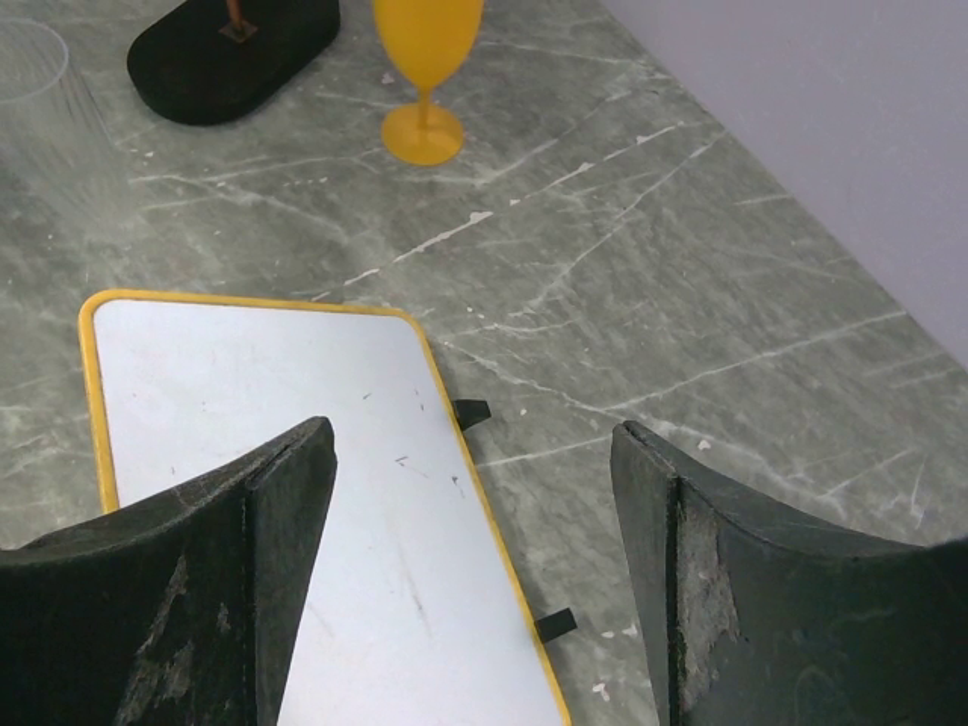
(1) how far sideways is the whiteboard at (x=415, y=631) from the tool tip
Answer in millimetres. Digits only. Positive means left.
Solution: +39
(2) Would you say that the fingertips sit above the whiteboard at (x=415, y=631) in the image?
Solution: yes
